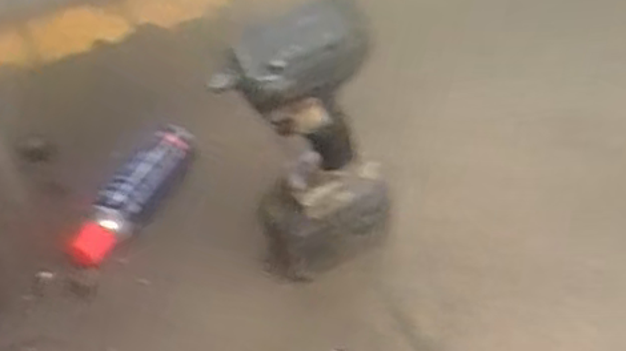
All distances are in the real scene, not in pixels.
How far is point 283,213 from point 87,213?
0.216m

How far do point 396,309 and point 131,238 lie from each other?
29.2 cm

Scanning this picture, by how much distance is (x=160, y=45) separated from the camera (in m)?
1.218

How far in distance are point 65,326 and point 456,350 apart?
38.1 centimetres

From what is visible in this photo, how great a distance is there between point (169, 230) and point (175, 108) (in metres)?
0.438

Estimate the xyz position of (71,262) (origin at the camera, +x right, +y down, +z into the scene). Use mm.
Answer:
(-251, 91, 787)

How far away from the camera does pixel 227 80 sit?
650 mm

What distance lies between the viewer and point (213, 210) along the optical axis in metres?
0.842

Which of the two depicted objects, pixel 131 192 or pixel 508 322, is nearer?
pixel 508 322

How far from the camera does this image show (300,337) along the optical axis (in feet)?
2.410

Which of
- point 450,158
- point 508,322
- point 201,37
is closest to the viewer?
point 508,322

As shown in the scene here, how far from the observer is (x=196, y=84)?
3.814 feet

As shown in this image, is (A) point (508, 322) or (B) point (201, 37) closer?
(A) point (508, 322)

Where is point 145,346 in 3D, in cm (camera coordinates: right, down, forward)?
(-16.4, 16.8, 74.6)

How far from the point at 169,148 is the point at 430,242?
1.032 ft

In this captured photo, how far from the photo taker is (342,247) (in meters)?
0.759

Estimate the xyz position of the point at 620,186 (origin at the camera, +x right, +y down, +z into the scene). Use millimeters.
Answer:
(355, 13, 894)

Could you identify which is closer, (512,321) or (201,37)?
(512,321)

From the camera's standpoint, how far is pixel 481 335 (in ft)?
2.289

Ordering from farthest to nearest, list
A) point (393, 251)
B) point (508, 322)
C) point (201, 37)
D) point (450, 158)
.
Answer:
point (201, 37)
point (450, 158)
point (393, 251)
point (508, 322)

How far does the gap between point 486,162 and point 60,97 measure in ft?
2.787

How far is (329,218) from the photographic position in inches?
29.14

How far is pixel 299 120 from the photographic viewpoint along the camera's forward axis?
26.43 inches
